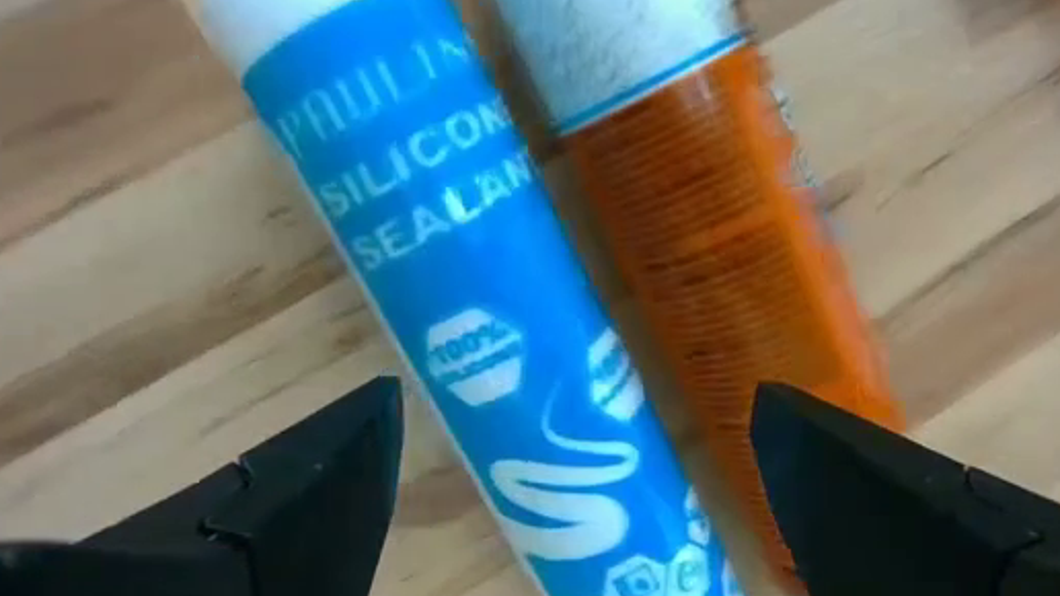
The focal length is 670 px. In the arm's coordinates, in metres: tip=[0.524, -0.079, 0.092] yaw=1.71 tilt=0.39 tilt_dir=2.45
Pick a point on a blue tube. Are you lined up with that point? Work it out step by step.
Blue tube: at (374, 97)
Going straight down, the gripper lands at: (562, 395)
Error right in the picture ≈ -0.033 m
Error up in the picture ≈ 0.052 m
Picture right, in the arm's axes = (cos(yaw), sin(yaw)) = (cos(1.71), sin(1.71)) = (-0.139, 0.990)
Picture up, in the arm's axes = (-sin(yaw), cos(yaw)) = (-0.990, -0.139)
Move = error right × picture right + error up × picture up = -0.033 × (-0.139, 0.990) + 0.052 × (-0.990, -0.139) = (-0.047, -0.040) m
New position = tip + move = (0.524, -0.079) + (-0.047, -0.040) = (0.477, -0.119) m
Length of the move = √((-0.047)² + (-0.040)²) = 0.062 m
Lined up (within 0.02 m)? 0.062 ≥ 0.02, so no
